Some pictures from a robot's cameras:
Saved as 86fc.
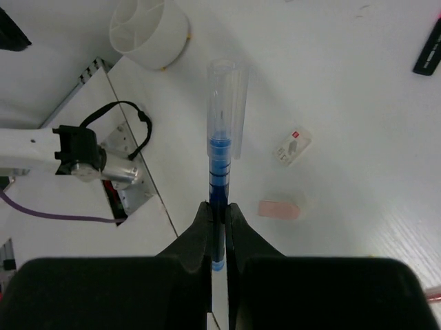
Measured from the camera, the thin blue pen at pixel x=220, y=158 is 4.6 inches away.
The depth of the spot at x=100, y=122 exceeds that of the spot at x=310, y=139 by 9.6 inches.
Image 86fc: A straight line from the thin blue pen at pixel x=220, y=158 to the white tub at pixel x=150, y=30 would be 20.0 inches long.
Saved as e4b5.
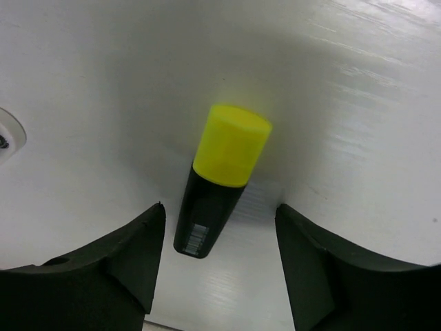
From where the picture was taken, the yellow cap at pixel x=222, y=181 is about 4.8 inches away.
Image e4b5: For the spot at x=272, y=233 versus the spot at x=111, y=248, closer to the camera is the spot at x=111, y=248.
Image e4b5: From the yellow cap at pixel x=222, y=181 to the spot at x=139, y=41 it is 2.6 inches.
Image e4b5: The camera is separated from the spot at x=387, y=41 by 3.6 inches.
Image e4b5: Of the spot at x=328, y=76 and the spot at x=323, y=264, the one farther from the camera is the spot at x=328, y=76.
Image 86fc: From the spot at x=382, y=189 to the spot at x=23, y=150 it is 20.4 inches.
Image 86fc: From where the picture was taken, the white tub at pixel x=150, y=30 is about 20.7 inches away.
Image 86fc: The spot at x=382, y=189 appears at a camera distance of 14.4 inches.
